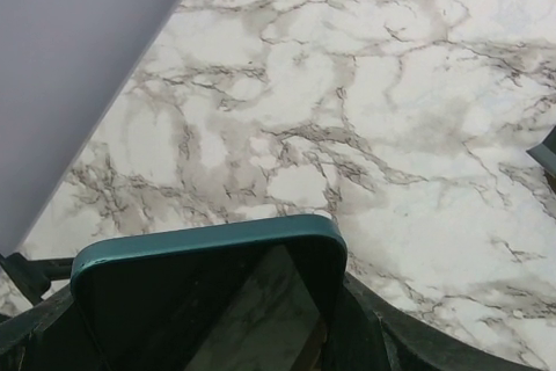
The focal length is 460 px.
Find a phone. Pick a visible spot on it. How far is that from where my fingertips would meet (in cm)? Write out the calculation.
Where the fingertips would meet: pixel (219, 280), depth ≈ 14.9 cm
Phone: pixel (207, 319), depth ≈ 12.5 cm
Forward = object depth - fingertip depth = 12.5 - 14.9 = -2.4 cm
Right of the fingertips ≈ -0.2 cm
Down from the fingertips ≈ 0.7 cm
Total distance = √(forward² + right² + down²) = √((-2.4)² + (-0.2)² + 0.7²) = 2.5 cm
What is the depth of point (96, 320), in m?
0.118
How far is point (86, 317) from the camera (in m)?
0.120
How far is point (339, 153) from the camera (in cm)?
39.6
